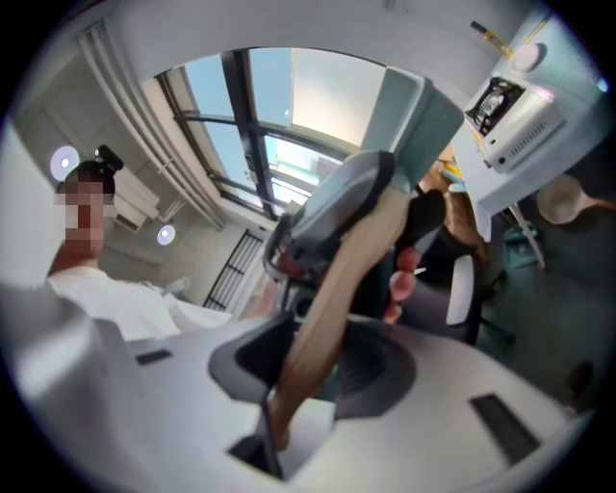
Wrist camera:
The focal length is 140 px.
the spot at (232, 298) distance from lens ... 4.428 m
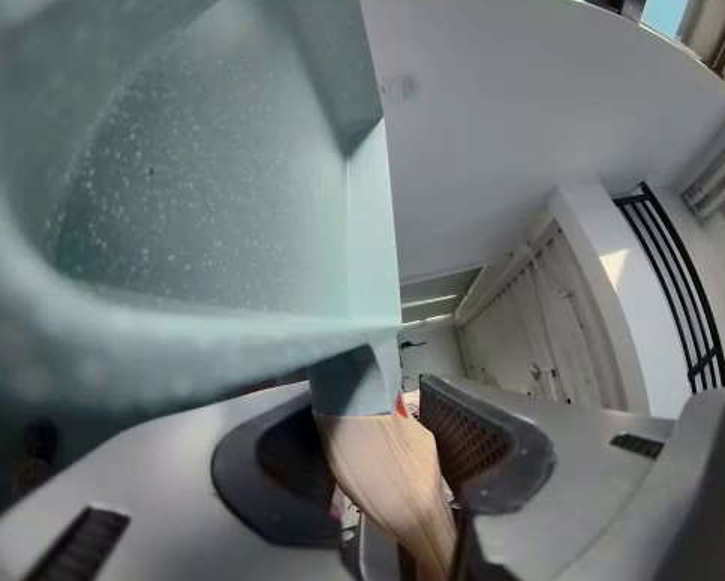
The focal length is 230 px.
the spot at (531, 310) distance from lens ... 2.389 m
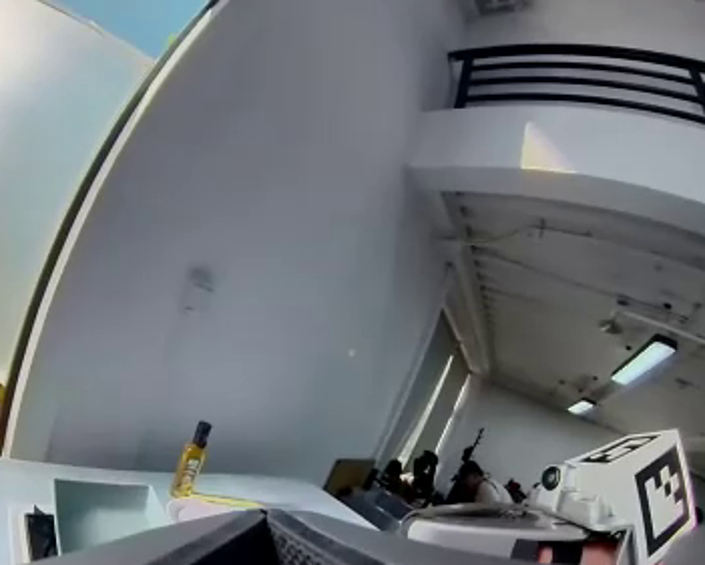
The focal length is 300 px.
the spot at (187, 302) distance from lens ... 0.797 m
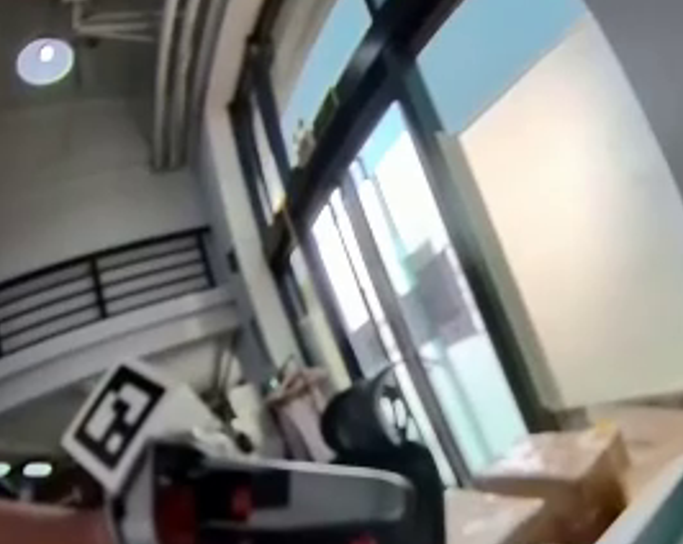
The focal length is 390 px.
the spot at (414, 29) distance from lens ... 1.659 m
